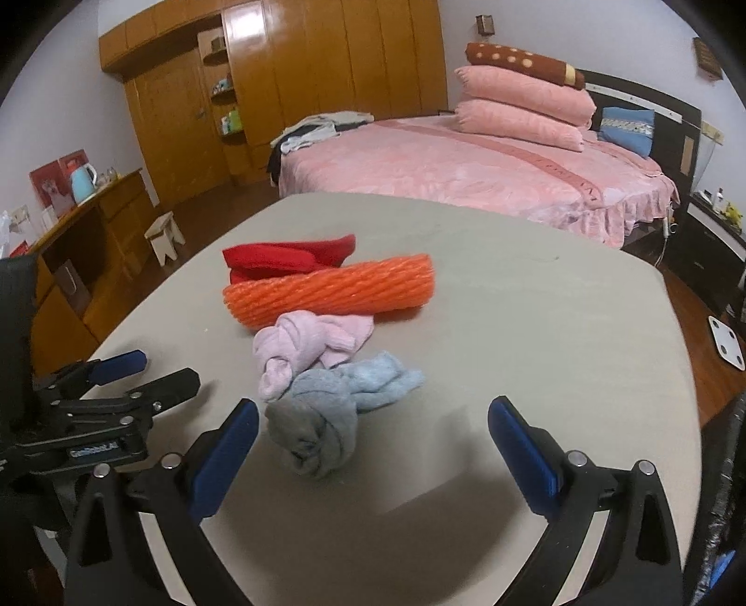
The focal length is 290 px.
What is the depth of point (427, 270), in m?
0.160
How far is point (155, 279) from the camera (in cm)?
143.9
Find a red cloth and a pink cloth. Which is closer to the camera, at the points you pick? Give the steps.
Red cloth: pixel (288, 256), depth ≈ 18.1 cm
Pink cloth: pixel (303, 345), depth ≈ 15.8 cm
Compare the depths: 15.8 < 18.1
Answer: pink cloth
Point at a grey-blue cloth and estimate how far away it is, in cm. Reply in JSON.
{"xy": [317, 429], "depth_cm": 11.5}
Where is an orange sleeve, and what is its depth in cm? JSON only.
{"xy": [330, 293], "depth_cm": 16.2}
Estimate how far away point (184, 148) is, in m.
2.343
